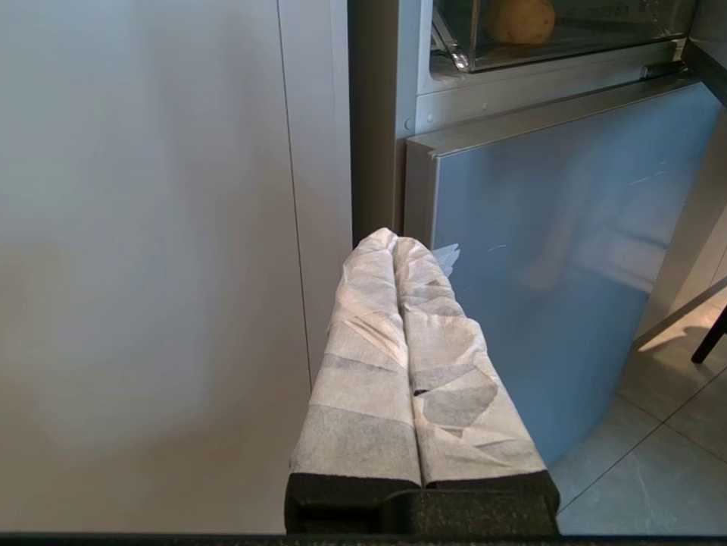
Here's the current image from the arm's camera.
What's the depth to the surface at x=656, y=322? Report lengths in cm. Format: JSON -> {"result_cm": 135.4}
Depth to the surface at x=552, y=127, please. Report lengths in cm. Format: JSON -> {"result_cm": 54.3}
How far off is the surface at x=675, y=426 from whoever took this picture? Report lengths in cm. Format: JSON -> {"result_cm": 120.5}
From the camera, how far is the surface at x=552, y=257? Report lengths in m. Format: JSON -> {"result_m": 0.668}
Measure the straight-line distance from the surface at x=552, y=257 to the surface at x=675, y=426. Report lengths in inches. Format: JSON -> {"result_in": 32.6}
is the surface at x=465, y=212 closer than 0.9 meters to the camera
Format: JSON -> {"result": true}
